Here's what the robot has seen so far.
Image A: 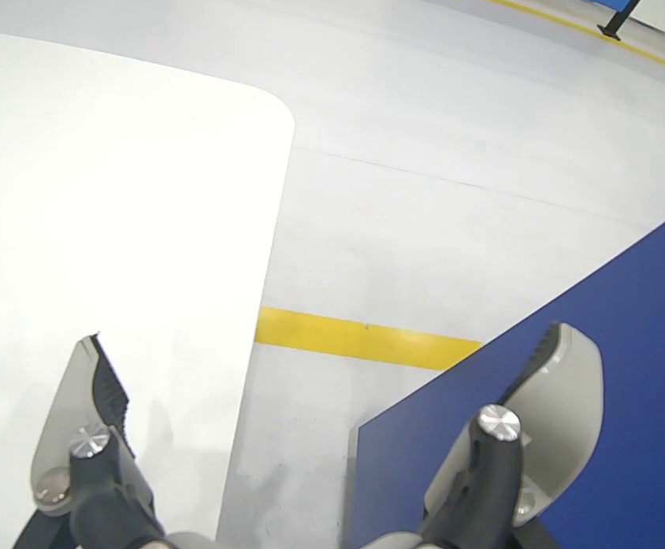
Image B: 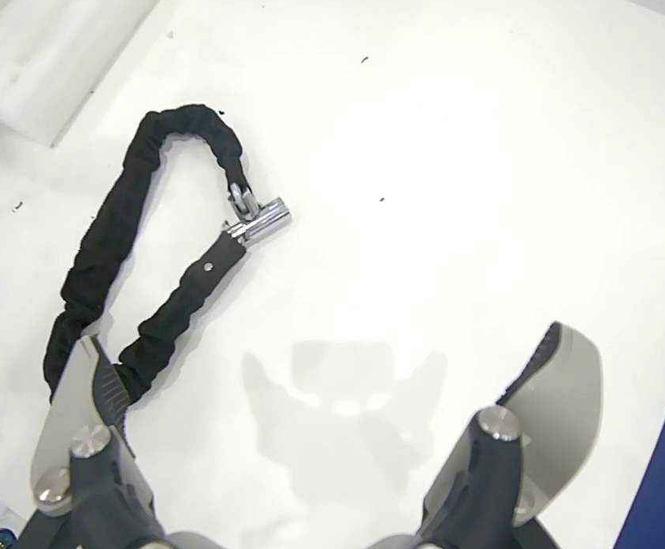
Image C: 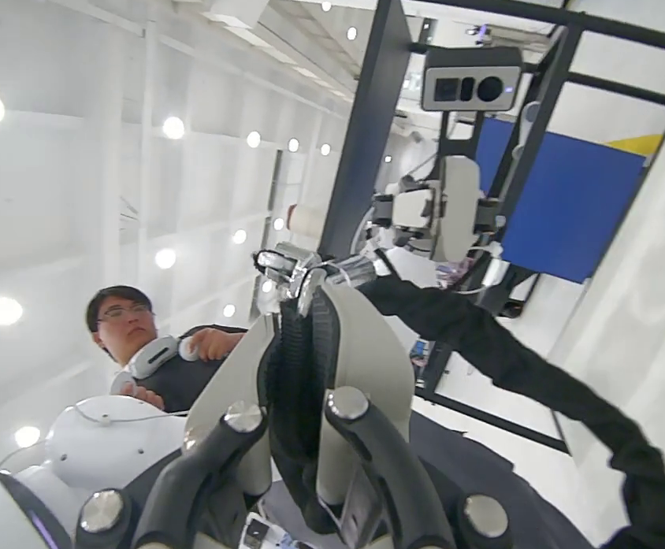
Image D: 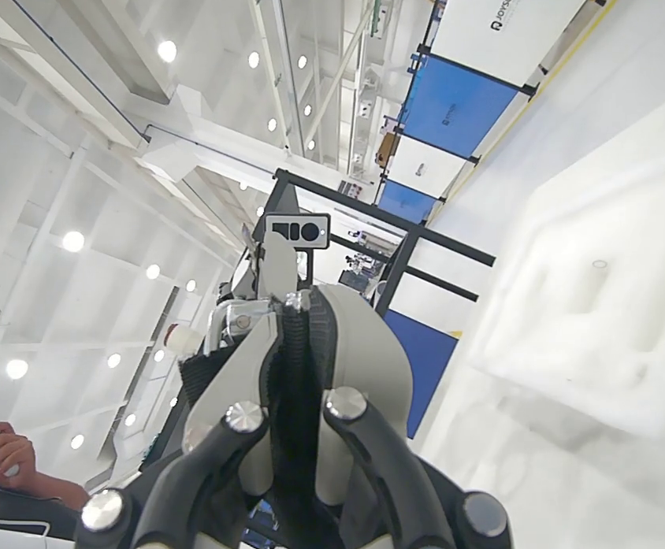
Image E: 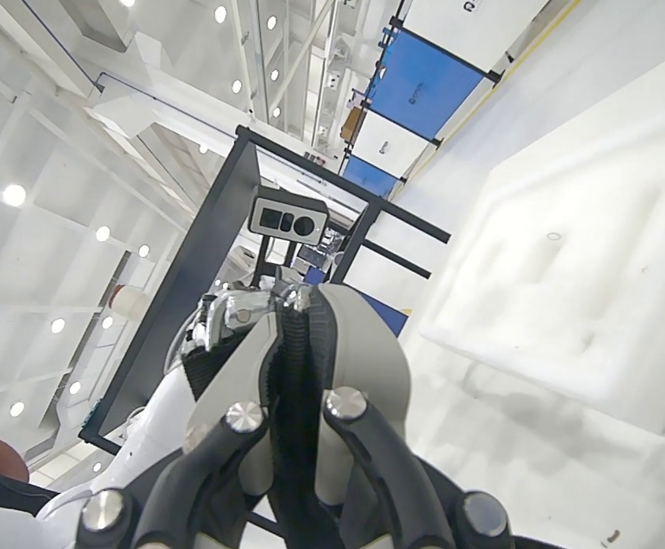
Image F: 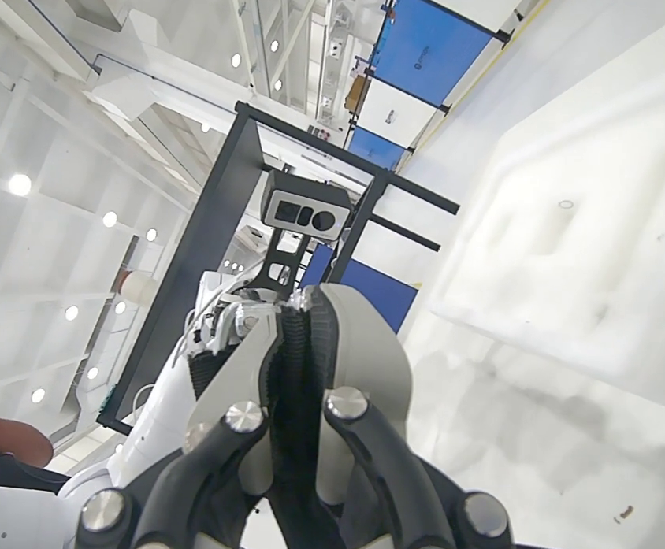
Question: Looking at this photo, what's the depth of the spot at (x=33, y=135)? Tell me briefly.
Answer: 3.29 meters.

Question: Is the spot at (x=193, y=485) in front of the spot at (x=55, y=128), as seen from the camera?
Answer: yes

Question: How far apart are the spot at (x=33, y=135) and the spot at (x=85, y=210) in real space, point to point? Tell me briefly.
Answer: Around 1.09 meters, point to point.

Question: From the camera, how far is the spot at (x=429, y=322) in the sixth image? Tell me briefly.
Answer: Its depth is about 0.57 meters.

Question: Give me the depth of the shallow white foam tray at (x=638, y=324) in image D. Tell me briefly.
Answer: That's 0.25 meters.

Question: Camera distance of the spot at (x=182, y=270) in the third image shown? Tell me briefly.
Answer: The spot at (x=182, y=270) in the third image shown sits about 4.38 meters away.

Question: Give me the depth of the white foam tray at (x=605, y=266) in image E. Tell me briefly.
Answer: The white foam tray at (x=605, y=266) in image E sits about 0.25 meters away.

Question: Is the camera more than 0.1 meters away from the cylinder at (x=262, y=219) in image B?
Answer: yes

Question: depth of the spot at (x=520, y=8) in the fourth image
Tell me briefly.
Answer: Estimated at 2.70 meters.

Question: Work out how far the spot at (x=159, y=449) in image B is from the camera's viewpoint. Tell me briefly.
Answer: Roughly 0.25 meters from the viewpoint.

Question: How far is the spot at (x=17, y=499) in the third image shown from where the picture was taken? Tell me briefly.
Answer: Maybe 0.26 meters.

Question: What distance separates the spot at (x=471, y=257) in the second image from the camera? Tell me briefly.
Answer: I'd estimate 0.28 meters.

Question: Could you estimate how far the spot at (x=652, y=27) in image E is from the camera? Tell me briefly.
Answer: Roughly 1.56 meters from the viewpoint.

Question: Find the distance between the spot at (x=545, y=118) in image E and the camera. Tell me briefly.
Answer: Its depth is about 2.14 meters.

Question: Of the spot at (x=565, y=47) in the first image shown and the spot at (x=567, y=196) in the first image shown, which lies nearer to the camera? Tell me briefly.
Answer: The closer one is the spot at (x=567, y=196) in the first image shown.

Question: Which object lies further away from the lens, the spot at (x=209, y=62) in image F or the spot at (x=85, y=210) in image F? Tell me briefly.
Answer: The spot at (x=209, y=62) in image F is more distant.

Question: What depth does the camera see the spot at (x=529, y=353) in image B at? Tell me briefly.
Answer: The spot at (x=529, y=353) in image B sits about 0.26 meters away.

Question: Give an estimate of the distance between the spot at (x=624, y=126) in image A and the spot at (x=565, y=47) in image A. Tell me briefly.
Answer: 0.71 meters

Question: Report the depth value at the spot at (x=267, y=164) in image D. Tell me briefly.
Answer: About 3.98 meters from the camera.

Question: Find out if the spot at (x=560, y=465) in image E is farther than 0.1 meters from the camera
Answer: yes

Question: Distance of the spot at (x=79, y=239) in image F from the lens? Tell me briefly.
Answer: The depth is 4.31 meters.

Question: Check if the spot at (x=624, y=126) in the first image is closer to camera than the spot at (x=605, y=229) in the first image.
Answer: no

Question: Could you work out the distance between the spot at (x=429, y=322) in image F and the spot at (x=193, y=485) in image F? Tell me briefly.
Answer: Somewhere around 0.53 meters.

